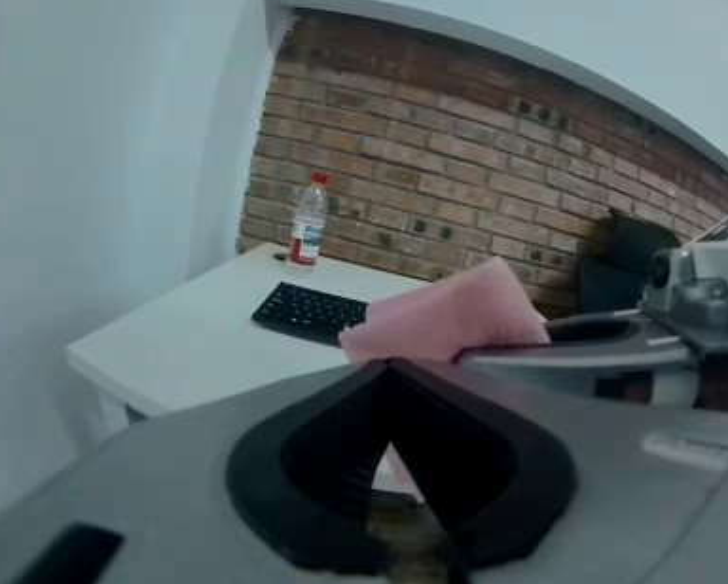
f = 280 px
Which is the far one, the point at (569, 118) or the point at (584, 54)?
=> the point at (569, 118)
quick q: the point at (241, 196) under 1.8 m from the cam? Write 1 for yes and 0 for no.
=> 1
what depth is the point at (450, 82) at
=> about 0.612 m
Okay, the point at (507, 16) versus the point at (342, 80): which one's closer to the camera?
=> the point at (507, 16)
What's the camera's distance to the point at (201, 146)?
=> about 0.533 m
